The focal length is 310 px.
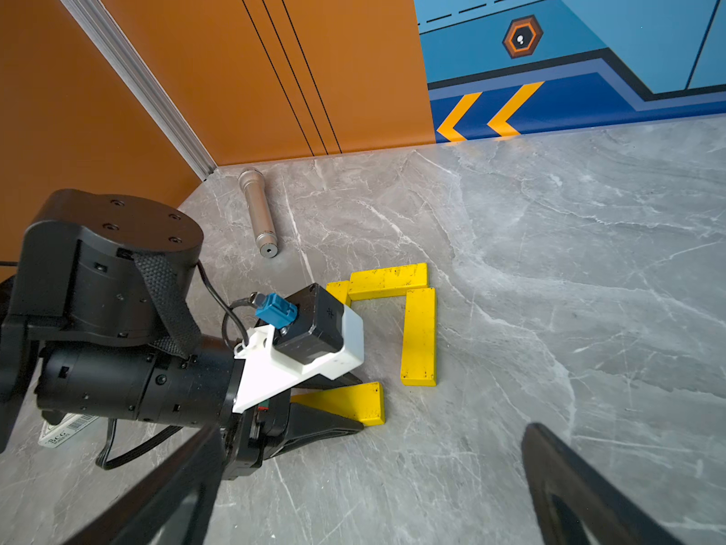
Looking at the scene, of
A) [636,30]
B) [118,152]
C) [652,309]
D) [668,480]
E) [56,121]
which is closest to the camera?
[668,480]

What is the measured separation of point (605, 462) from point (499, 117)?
44.3 centimetres

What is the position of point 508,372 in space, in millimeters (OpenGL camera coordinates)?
(122, -77, -253)

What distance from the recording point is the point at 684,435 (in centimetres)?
19.3

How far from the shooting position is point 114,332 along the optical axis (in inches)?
6.42

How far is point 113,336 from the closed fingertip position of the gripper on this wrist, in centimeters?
15.1

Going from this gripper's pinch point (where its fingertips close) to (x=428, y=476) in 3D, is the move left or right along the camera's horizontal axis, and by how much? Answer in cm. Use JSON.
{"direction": "right", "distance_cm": 4.6}

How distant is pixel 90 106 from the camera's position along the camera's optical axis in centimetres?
61.3

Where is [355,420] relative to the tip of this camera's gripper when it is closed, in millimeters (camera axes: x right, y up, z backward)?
(-9, -66, -161)

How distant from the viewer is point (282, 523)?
24.4cm

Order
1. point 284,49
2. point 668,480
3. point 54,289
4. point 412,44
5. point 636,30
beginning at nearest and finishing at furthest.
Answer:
point 54,289 → point 668,480 → point 636,30 → point 412,44 → point 284,49

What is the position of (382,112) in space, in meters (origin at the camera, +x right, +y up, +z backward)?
(0.035, 0.267, -0.538)

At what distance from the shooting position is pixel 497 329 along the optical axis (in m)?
0.278

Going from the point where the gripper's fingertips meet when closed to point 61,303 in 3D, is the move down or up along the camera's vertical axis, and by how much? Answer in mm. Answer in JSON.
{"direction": "up", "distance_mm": 35}

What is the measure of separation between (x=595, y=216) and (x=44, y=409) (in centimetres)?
46.4

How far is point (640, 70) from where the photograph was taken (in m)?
0.368

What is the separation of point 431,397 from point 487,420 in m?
0.046

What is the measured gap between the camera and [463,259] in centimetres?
34.1

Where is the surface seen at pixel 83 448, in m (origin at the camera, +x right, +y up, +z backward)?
(-0.315, -0.185, -0.358)

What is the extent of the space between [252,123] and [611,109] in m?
0.650

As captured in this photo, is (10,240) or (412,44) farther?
(10,240)

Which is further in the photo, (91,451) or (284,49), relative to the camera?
(284,49)

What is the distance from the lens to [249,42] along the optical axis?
1.760 ft

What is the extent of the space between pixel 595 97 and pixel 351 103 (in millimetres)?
376

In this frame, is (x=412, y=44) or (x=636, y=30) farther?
(x=412, y=44)

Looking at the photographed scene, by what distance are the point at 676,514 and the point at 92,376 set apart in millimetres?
343

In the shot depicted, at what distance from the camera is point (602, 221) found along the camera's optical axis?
0.309m
